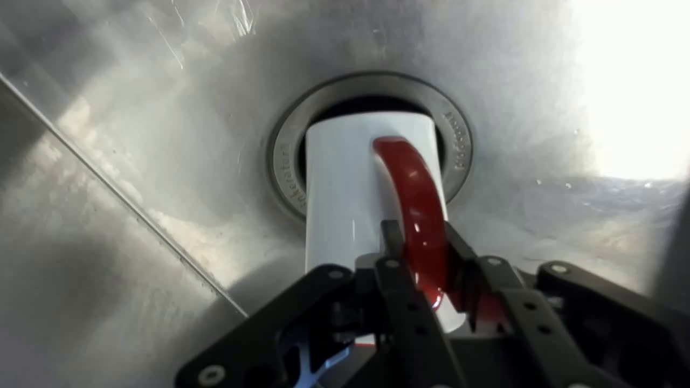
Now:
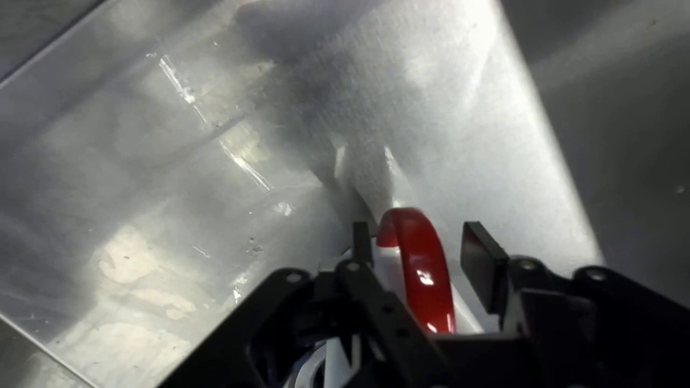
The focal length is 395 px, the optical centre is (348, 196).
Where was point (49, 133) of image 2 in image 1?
out of view
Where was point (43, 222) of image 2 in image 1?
out of view
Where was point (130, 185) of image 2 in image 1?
out of view
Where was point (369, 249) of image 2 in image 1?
on the gripper
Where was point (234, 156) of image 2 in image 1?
out of view
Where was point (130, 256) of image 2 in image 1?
out of view
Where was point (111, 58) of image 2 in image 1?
out of view
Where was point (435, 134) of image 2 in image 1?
out of view
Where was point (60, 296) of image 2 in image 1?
out of view
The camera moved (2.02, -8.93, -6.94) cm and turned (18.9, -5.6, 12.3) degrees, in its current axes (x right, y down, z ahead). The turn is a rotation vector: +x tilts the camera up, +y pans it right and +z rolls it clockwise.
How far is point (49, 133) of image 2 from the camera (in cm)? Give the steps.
Same point in image 1: out of view, so can't triangulate
Estimated depth ≈ 19.3 cm
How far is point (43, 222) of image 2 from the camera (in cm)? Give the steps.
Same point in image 1: out of view, so can't triangulate
Estimated depth ≈ 21.2 cm
